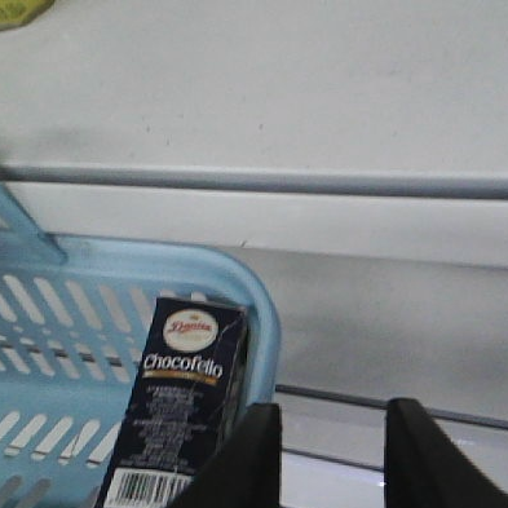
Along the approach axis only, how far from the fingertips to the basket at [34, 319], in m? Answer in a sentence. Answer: The along-axis distance from the fingertips to the basket at [34, 319] works out to 0.226 m.
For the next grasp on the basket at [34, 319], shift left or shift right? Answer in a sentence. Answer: Compared with the jaws, the basket at [34, 319] is off to the left.
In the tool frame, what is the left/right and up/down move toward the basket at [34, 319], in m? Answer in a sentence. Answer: The sideways and vertical offset from the gripper's axis to the basket at [34, 319] is 0.160 m to the left and 0.073 m down.
